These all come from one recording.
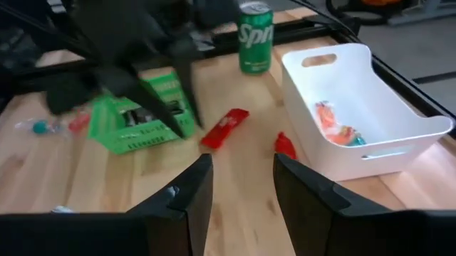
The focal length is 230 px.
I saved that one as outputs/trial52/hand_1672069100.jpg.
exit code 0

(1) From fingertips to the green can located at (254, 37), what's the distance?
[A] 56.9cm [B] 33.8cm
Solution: B
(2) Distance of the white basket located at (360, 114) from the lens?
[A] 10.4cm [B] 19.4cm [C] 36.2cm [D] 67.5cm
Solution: C
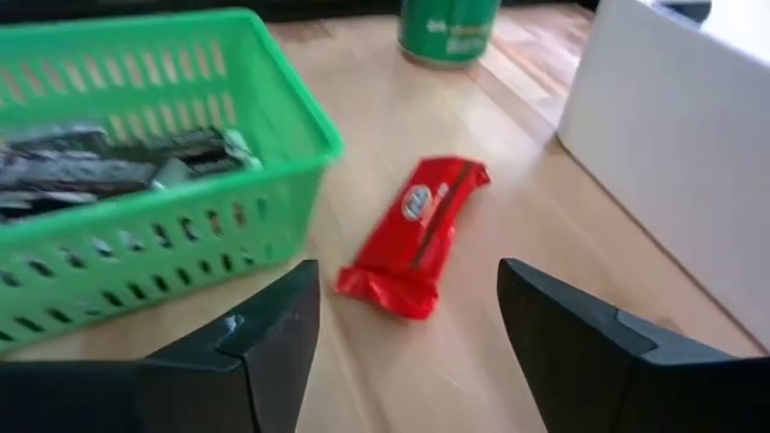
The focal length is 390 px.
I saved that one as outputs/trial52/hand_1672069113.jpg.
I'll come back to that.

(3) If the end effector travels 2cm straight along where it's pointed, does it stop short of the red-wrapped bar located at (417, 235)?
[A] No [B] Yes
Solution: B
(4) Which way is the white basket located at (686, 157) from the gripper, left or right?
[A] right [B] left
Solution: A
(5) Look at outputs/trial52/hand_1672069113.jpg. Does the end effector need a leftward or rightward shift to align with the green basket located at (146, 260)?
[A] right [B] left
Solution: B
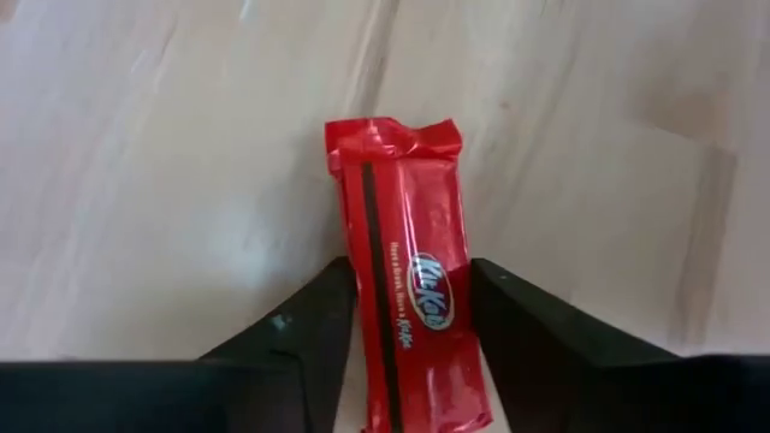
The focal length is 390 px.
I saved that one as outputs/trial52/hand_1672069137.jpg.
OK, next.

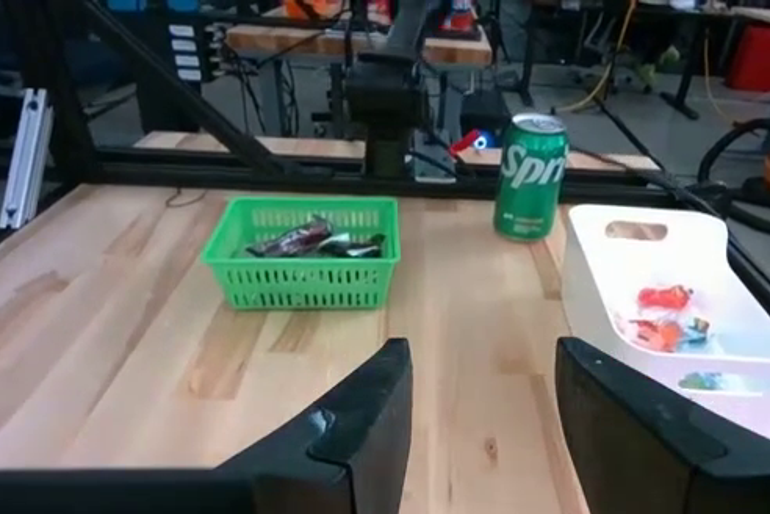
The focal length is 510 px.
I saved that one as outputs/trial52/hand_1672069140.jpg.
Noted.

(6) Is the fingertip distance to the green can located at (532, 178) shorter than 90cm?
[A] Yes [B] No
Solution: A
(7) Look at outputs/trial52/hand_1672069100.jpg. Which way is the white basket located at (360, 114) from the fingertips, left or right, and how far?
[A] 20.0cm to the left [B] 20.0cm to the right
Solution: B
